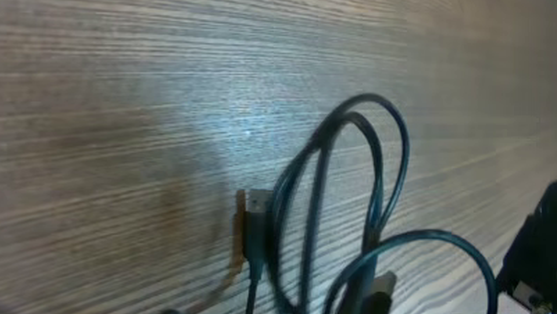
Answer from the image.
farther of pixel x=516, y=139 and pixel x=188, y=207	pixel x=516, y=139
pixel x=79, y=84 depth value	0.185 meters
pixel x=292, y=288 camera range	0.273 meters
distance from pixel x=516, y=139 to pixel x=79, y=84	0.505 meters
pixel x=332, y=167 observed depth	0.293 meters
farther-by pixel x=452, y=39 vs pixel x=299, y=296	0.124 meters
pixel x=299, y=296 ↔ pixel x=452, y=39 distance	0.270 meters
